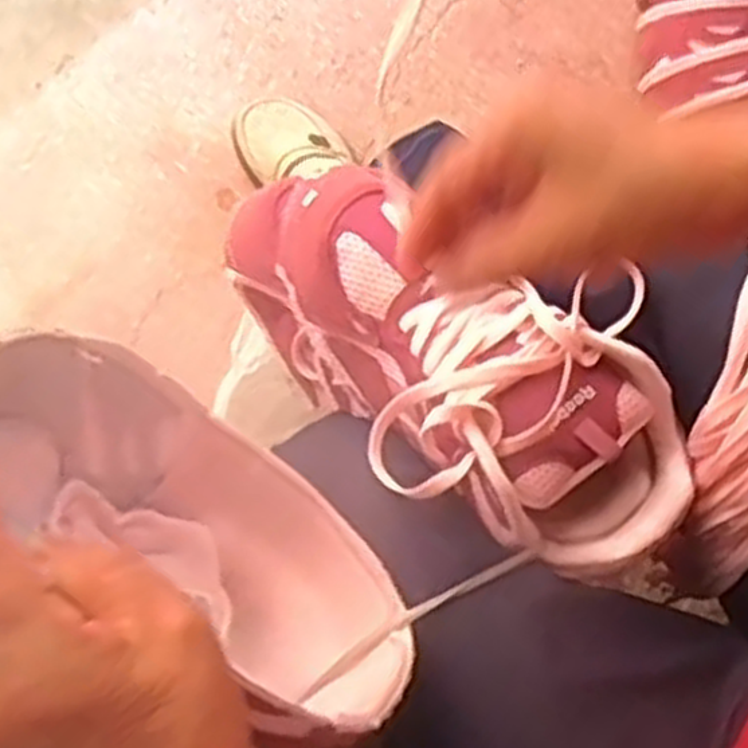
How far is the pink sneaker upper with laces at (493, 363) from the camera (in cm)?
56.2
